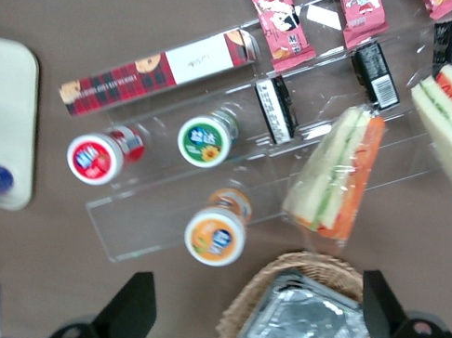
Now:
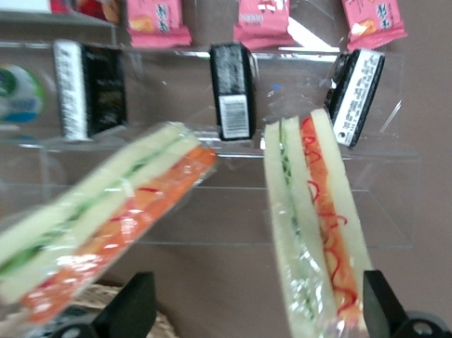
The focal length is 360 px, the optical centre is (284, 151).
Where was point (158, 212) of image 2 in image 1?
[370, 164]
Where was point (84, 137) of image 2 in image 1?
[288, 139]
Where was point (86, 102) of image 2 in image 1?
[283, 115]
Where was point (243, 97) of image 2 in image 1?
[387, 76]
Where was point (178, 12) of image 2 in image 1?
[303, 36]
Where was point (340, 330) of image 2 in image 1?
out of view
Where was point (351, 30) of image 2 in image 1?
[430, 3]
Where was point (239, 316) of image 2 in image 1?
[399, 247]
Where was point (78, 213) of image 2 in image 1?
[334, 174]
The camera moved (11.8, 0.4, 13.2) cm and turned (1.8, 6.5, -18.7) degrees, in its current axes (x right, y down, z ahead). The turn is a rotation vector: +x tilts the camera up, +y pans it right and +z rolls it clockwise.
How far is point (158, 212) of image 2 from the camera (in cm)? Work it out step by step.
Match in image 1: (370, 164)
Lens distortion: small
Corrected for the turn = (370, 164) rotated by (-1.8, -6.5, 18.7) degrees = (318, 195)
Parallax in x = 318 − 158 = 160 px
Pixels from centre = 318 − 284 = 34 px
Depth = (focal length × move right − pixels from centre × move ahead) ÷ parallax = (360 × 11.8 − 34 × 13.2) ÷ 160 = (4248 − 448.8) ÷ 160 = 3799.2 ÷ 160 = 23.7 cm
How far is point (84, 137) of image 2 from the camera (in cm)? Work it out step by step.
Match in image 1: (288, 139)
Lens distortion: small
Corrected for the turn = (288, 139) rotated by (-1.8, -6.5, 18.7) degrees = (250, 145)
Parallax in x = 250 − 84 = 166 px
Pixels from centre = 250 − 284 = -34 px
Depth = (focal length × move right − pixels from centre × move ahead) ÷ parallax = (360 × 11.8 − (-34) × 13.2) ÷ 166 = (4248 − (-448.8)) ÷ 166 = 4696.8 ÷ 166 = 28.3 cm
